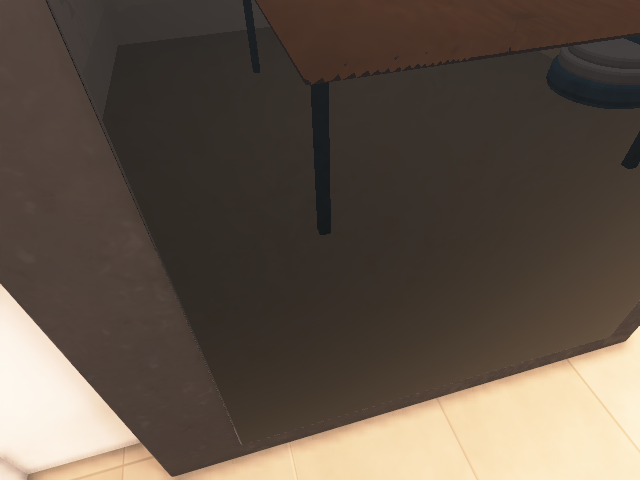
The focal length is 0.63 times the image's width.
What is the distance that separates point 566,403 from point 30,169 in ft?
4.597

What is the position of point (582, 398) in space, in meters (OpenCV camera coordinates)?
(0.774, 0.467, 1.221)

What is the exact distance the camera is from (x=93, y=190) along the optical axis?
1.599 ft

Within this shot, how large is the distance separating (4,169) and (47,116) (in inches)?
3.25

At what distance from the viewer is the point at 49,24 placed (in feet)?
1.211

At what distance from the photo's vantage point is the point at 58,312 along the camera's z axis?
0.600 meters

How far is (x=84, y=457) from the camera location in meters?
1.141

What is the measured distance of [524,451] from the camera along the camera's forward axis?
112.2 cm

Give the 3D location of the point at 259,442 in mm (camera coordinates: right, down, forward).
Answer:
(-160, 537, 1097)

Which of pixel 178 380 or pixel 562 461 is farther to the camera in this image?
pixel 562 461

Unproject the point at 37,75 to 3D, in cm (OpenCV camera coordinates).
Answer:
(-26.8, -15.6, 39.3)

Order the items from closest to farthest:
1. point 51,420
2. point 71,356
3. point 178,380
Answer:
point 71,356
point 178,380
point 51,420

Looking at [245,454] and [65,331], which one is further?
[245,454]

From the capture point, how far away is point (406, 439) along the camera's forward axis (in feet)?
3.786

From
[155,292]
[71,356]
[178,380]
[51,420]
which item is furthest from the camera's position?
[51,420]

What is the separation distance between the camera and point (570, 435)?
3.767ft

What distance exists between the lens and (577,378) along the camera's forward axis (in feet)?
4.154

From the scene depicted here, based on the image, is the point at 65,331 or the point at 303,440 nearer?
the point at 65,331

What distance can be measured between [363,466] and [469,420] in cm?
33.3

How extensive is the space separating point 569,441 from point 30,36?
1.421 meters

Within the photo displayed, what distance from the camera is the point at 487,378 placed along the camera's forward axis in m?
1.232

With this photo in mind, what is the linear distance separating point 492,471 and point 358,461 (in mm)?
351

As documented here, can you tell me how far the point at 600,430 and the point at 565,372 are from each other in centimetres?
17.6
